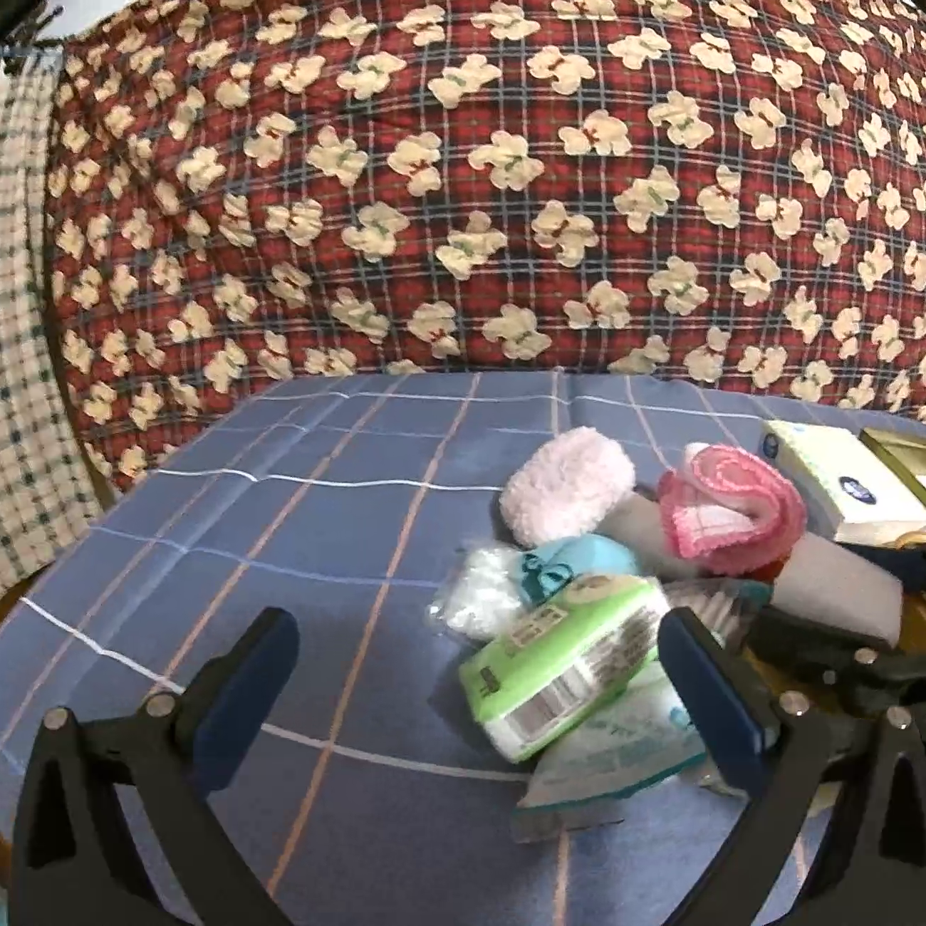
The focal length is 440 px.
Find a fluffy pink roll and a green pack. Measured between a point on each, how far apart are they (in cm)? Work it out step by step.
Fluffy pink roll: at (563, 485), depth ≈ 21.2 cm
Green pack: at (560, 670), depth ≈ 11.7 cm
Gap in the image plane ≈ 5.7 cm
Depth gap = 21.2 - 11.7 = 9.5 cm
Total distance = √(gap in the image plane² + depth gap²) = √(5.7² + 9.5²) = 11.1 cm
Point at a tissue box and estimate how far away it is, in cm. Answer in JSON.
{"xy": [845, 477], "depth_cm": 19.5}
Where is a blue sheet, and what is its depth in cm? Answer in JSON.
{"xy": [203, 570], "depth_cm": 21.9}
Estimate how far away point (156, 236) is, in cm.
44.3
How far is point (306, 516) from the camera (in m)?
0.268
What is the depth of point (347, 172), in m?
0.377
